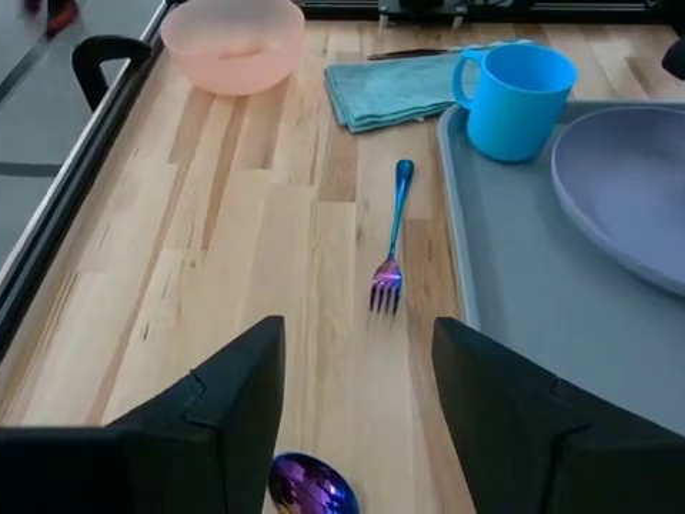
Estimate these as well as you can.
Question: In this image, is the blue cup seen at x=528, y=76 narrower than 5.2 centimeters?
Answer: no

